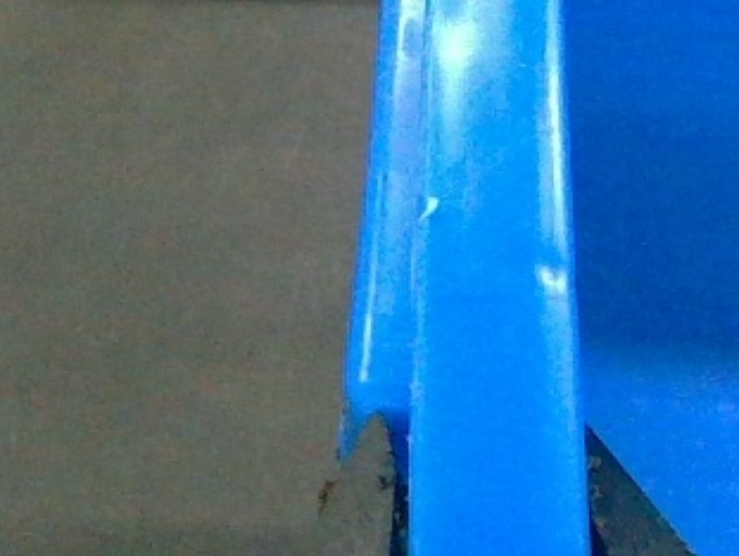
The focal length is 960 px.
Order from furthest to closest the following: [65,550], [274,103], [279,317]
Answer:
[274,103] > [279,317] > [65,550]

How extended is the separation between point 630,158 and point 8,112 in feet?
2.073

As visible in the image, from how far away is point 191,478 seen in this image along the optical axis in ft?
1.586

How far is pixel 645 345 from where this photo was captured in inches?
10.25

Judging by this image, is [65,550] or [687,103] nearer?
[687,103]

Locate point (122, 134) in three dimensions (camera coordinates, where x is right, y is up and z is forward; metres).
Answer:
(-0.194, 0.114, 0.753)

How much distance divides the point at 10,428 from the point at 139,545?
11.0 cm

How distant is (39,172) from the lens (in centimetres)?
71.2

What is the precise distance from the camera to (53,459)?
49.3cm

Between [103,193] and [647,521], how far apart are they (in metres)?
0.647

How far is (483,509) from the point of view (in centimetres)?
7.8

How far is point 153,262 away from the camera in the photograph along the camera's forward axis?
2.041ft

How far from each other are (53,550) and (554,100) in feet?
1.362

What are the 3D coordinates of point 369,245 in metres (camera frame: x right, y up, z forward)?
(0.000, 0.003, 0.094)

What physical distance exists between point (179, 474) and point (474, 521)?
42.9 centimetres

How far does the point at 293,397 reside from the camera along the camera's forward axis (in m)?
0.527

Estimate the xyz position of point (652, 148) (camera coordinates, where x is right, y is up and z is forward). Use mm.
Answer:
(84, 39, 285)

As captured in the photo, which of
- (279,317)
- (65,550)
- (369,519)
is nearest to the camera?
(369,519)

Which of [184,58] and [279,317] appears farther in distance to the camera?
[184,58]

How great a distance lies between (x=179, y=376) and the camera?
53.9cm

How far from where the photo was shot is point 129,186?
693 mm

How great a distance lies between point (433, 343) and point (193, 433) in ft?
1.450

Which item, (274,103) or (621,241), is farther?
(274,103)
